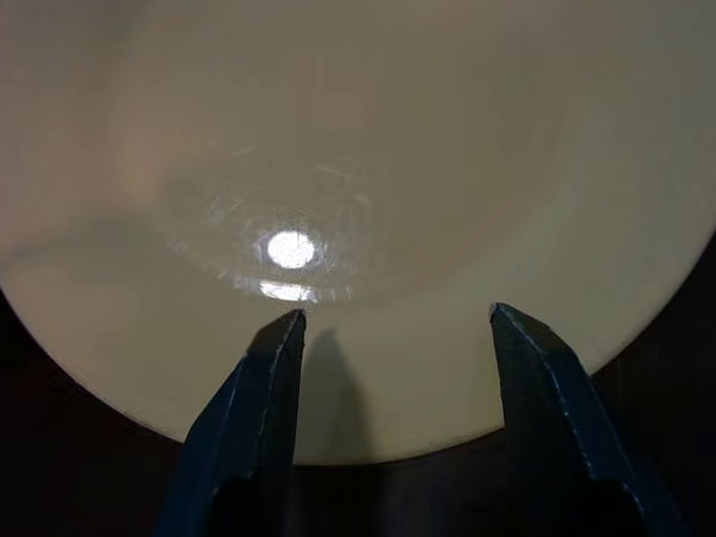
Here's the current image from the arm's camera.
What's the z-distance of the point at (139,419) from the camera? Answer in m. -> Depth: 0.115 m.
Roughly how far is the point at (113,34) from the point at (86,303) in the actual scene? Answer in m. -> They're about 0.096 m apart.
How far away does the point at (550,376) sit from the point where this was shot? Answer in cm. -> The depth is 7.9 cm.
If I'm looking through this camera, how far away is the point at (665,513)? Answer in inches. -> That's 2.5 in.
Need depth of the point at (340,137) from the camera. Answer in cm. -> The point at (340,137) sits about 13.6 cm away.
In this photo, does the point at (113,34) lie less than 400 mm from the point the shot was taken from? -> yes
